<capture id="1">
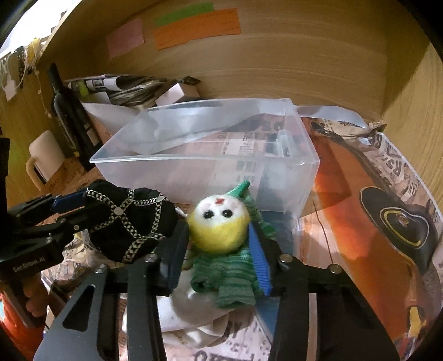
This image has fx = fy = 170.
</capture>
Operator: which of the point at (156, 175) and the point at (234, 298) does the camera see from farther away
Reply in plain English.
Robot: The point at (156, 175), by depth.
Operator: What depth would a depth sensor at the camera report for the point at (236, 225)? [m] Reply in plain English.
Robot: It's roughly 0.111 m from the lens.
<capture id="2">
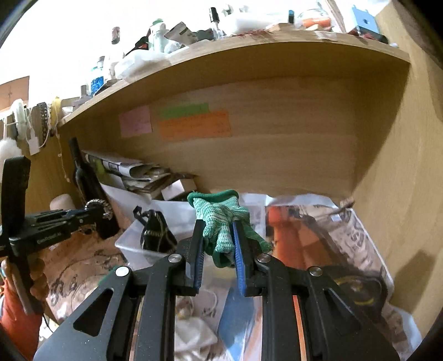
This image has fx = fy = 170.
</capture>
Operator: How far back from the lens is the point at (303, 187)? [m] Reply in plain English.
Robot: It's 0.386 m away.
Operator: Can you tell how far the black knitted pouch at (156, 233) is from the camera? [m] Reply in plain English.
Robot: Looks like 0.274 m.
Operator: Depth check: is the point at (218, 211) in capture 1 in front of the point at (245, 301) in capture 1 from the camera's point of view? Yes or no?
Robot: no
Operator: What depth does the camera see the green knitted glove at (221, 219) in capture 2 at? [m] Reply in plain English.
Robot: About 0.119 m.
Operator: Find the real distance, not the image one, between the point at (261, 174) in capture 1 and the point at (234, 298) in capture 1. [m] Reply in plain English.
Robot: About 0.096 m, straight-line.
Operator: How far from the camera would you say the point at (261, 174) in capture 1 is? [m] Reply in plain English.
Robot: About 0.138 m from the camera.
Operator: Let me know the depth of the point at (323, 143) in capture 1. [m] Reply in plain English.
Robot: About 0.265 m from the camera.
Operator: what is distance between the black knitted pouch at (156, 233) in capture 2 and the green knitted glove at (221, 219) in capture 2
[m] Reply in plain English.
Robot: Somewhere around 0.199 m.
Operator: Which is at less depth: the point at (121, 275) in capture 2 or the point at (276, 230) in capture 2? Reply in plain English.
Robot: The point at (121, 275) in capture 2 sits closer.
